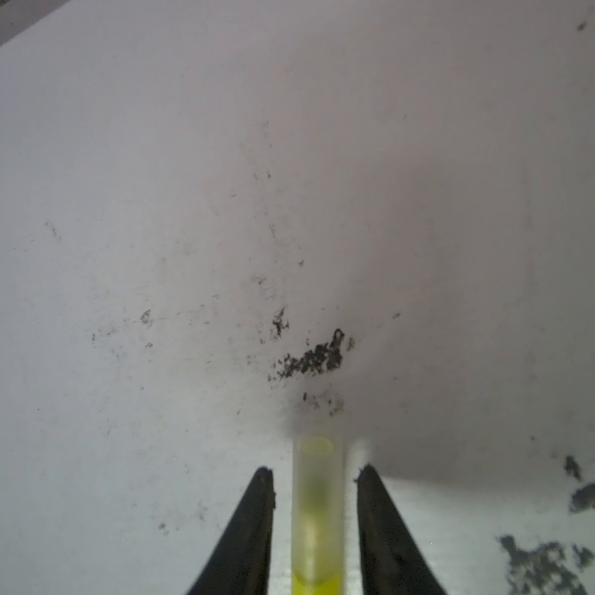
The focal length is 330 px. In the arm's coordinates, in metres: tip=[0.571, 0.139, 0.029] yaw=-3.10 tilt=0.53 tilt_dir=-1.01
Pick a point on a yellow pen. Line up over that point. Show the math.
Yellow pen: pixel (318, 515)
Where the gripper would land: (319, 477)
Error right in the image ≈ 0.001 m
Error up in the image ≈ -0.010 m
Image right, in the arm's axes = (cos(yaw), sin(yaw)) = (cos(-3.10), sin(-3.10)) = (-0.999, -0.042)
Image up, in the arm's axes = (-sin(yaw), cos(yaw)) = (0.042, -0.999)
Move = error right * image right + error up * image up = 0.001 * (-0.999, -0.042) + (-0.010) * (0.042, -0.999) = (-0.001, 0.010) m
Goal = tip + move = (0.571, 0.139) + (-0.001, 0.010) = (0.570, 0.149) m
Distance to move = sqrt((-0.001)^2 + 0.010^2) = 0.010 m
Lined up to begin with (within 0.02 m)? 0.010 < 0.02, so yes
